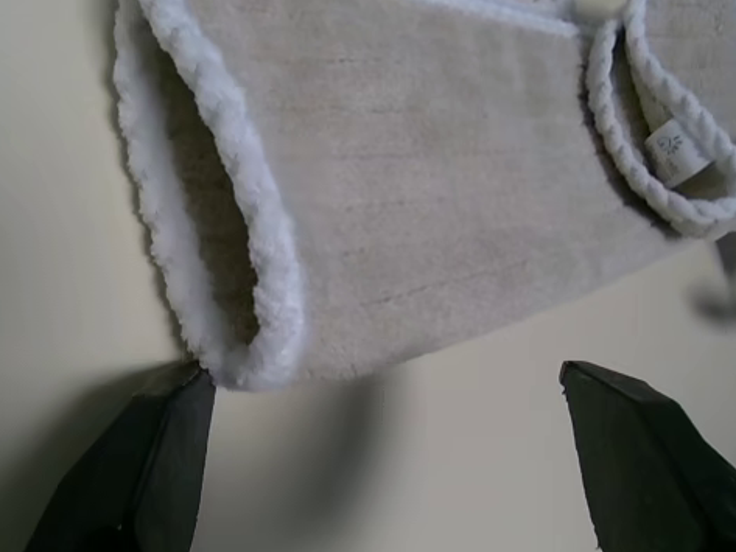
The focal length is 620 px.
Query: Report the point-to-point distance between the point at column 213, row 86 and the rolled white hem near column 224, row 218. Give it in centimetres. A rough figure will do. Spell it out.
Result: three centimetres
Query: Is the rolled white hem near column 224, row 218 more remote from the camera than the point at column 397, row 56? Answer yes or no.
Result: no
Query: What's the range from the camera to the point at column 175, row 338? Give it in centimetres. A rough figure will do. Spell it out.
Result: thirteen centimetres
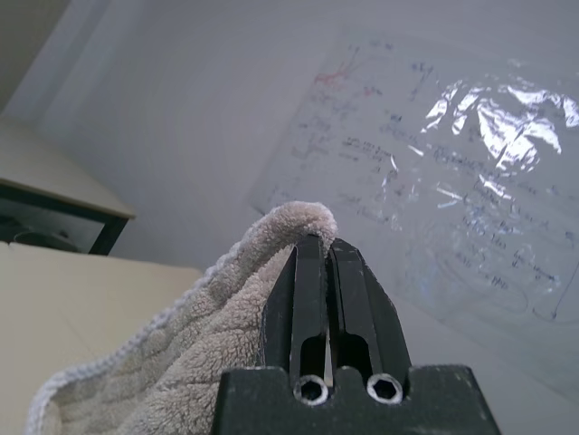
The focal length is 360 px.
Query: Report the point-to-point distance between the point at column 430, row 250 and the beige towel near column 213, row 349. Give it in centimetres. A rough figure will do. Spell it out.
Result: one hundred twenty centimetres
Query: Is the pale wall near column 173, row 136 more remote from the camera than the point at column 330, row 259? Answer yes or no.
Result: yes
Query: What's the range from the camera to the beige towel near column 213, row 349? Give it in centimetres. A rough figure will do. Spell it out.
Result: twelve centimetres
